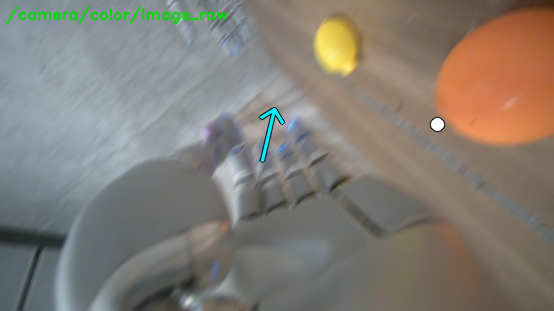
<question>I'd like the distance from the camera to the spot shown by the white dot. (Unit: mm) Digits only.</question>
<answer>246</answer>
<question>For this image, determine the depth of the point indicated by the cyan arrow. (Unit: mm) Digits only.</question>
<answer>814</answer>
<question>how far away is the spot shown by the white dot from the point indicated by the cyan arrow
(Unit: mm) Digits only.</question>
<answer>620</answer>
